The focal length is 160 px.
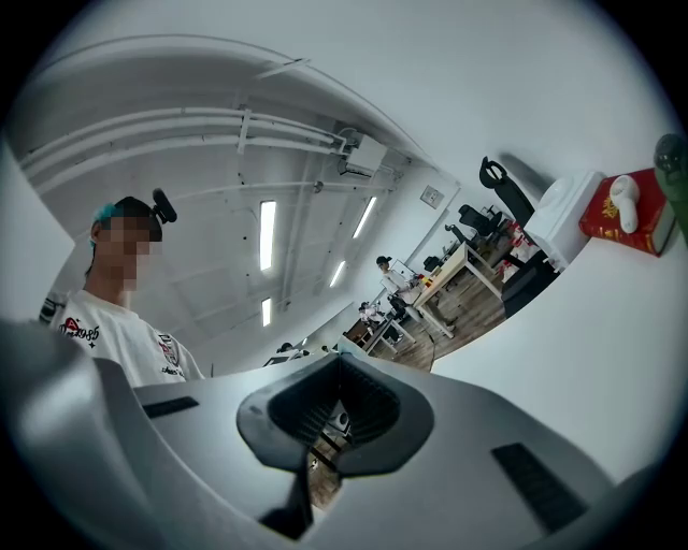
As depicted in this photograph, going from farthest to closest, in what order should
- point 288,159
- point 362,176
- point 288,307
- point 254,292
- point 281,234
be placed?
point 288,307 > point 254,292 > point 281,234 > point 362,176 > point 288,159

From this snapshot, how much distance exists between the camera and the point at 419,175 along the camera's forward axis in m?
3.885

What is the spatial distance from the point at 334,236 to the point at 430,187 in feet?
10.192

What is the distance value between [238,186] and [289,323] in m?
4.563

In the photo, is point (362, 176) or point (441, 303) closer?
point (362, 176)

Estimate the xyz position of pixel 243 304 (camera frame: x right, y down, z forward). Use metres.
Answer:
(-2.698, 0.828, 4.076)

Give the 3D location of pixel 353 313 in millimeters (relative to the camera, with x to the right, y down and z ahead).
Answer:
(460, 1475, 6109)

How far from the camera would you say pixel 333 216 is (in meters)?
4.131

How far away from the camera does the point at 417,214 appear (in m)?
4.322

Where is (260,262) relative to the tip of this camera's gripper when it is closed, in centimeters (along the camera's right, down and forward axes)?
(-127.7, -24.6, 233.7)

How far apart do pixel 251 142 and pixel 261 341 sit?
496.7 centimetres

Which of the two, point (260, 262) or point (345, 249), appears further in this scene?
point (345, 249)

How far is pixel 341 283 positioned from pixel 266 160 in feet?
17.010

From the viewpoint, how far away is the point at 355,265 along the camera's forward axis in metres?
6.327

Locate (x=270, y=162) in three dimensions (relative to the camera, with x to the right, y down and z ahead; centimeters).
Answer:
(-113.0, -179.4, 218.3)

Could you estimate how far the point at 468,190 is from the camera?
10.671 ft

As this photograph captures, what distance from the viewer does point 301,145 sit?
4.992ft

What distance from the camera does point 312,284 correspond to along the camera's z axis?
232.45 inches

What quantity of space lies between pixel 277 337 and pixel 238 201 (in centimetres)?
409.6

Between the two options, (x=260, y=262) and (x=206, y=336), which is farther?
(x=206, y=336)

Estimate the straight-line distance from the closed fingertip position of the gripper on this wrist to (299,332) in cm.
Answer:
556.7

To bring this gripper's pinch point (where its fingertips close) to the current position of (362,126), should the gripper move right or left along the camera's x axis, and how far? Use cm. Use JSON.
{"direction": "right", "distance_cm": 38.1}

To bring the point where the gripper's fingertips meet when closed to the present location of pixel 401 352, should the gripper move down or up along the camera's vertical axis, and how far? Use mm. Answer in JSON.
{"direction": "down", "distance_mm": 1780}

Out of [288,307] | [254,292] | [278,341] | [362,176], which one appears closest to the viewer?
[362,176]

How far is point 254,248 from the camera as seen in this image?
3214mm

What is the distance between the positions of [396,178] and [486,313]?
13.622 feet

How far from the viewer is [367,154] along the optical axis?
241.7cm
